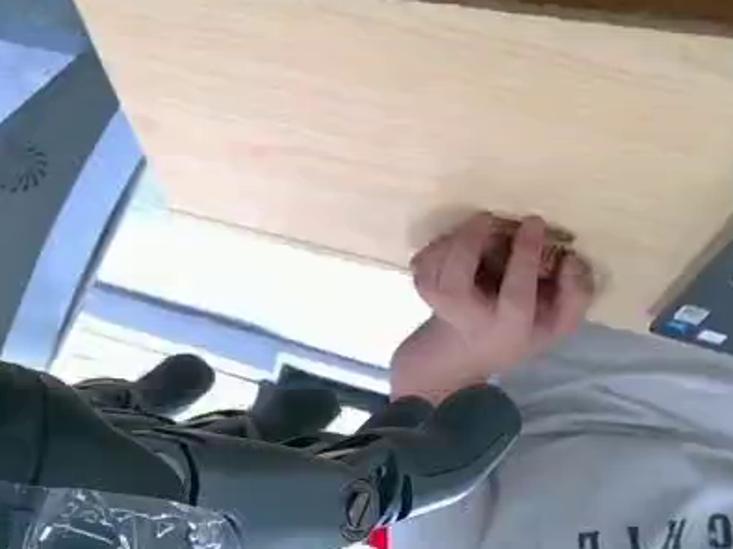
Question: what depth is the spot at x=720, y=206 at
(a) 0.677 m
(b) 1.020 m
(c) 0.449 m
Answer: c

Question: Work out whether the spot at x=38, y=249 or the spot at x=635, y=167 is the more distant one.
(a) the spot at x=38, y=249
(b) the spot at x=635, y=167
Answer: a

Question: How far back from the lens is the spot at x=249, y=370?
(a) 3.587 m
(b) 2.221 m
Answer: a

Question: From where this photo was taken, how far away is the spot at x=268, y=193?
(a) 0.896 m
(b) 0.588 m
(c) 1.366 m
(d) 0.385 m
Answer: b

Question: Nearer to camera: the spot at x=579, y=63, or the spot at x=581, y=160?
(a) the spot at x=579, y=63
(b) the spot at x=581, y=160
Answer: a

